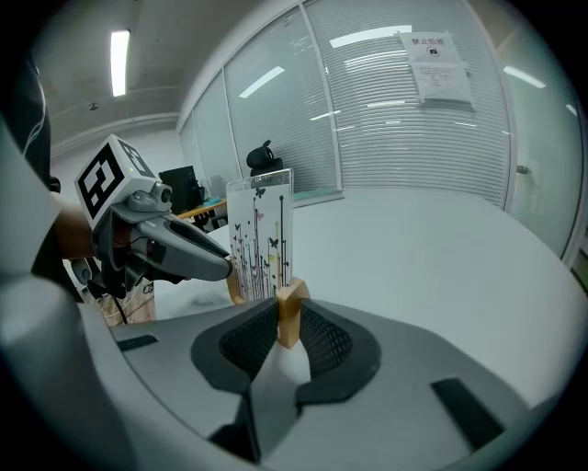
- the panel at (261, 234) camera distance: 111 mm
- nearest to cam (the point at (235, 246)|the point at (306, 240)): The point at (235, 246)
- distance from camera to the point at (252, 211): 112 mm
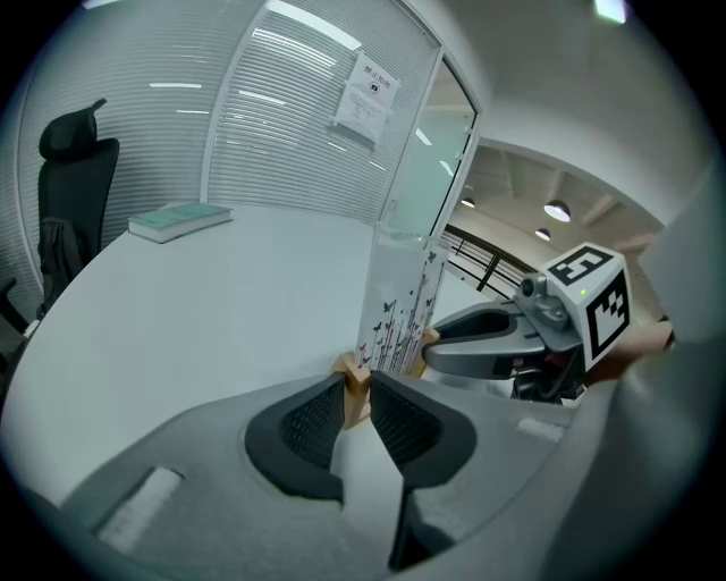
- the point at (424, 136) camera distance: 1042 mm
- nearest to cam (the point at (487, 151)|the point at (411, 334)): The point at (411, 334)
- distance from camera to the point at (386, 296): 113 mm
